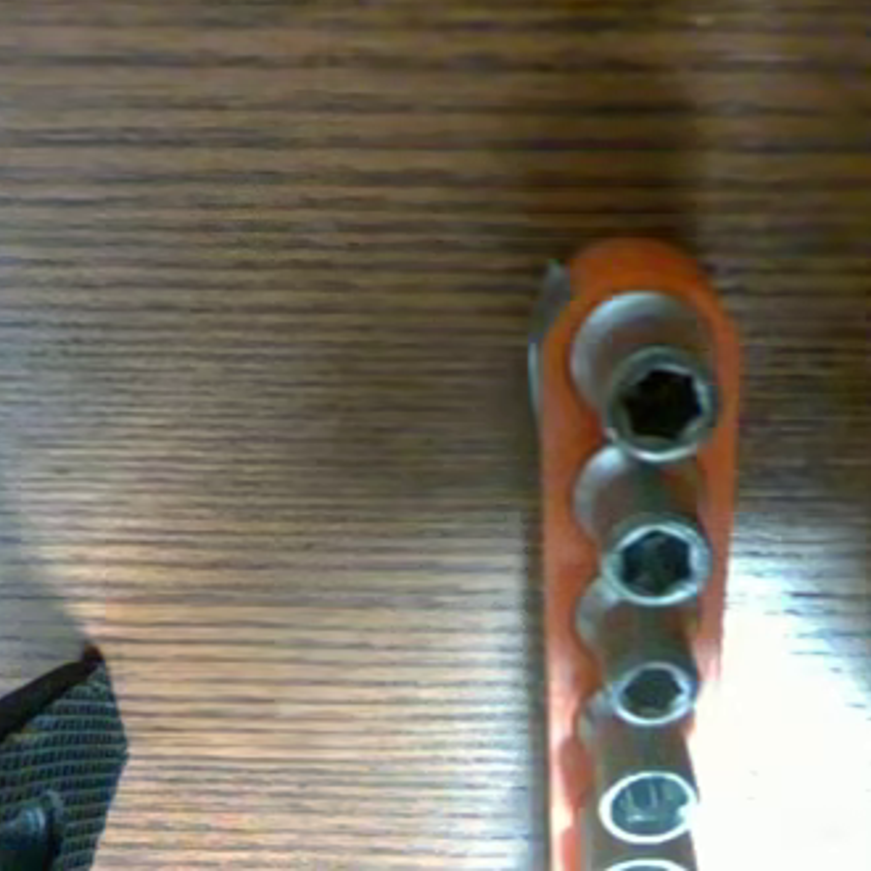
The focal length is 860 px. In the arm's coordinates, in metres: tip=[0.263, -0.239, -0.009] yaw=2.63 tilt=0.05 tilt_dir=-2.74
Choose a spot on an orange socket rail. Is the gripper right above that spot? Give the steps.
Orange socket rail: at (624, 265)
Spot straight below the gripper: (518, 695)
Offset right in the image ~ 0.009 m
Offset up in the image ~ 0.052 m
Image right, in the arm's axes = (cos(yaw), sin(yaw)) = (cos(2.63), sin(2.63)) = (-0.872, 0.490)
Image up, in the arm's axes = (-sin(yaw), cos(yaw)) = (-0.490, -0.872)
Move = offset right * image right + offset up * image up = 0.009 * (-0.872, 0.490) + 0.052 * (-0.490, -0.872) = (-0.033, -0.041) m
New position = tip + move = (0.263, -0.239) + (-0.033, -0.041) = (0.230, -0.280) m
Length of the move = sqrt((-0.033)**2 + (-0.041)**2) = 0.053 m
Lined up (within 0.02 m)? 0.053 >= 0.02, so no
